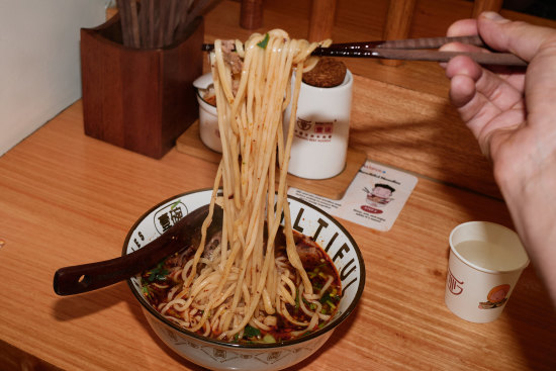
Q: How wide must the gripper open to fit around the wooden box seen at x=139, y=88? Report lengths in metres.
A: It's about 0.112 m across.
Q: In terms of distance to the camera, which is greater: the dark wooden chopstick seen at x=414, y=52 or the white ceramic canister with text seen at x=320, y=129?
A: The white ceramic canister with text.
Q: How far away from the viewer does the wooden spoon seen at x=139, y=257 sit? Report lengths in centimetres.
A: The camera is 71.1 cm from the wooden spoon seen at x=139, y=257.
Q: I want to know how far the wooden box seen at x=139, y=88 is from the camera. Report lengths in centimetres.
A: That's 86.3 cm.
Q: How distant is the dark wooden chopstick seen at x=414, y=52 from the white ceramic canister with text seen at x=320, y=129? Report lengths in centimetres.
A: Approximately 19.5 cm.
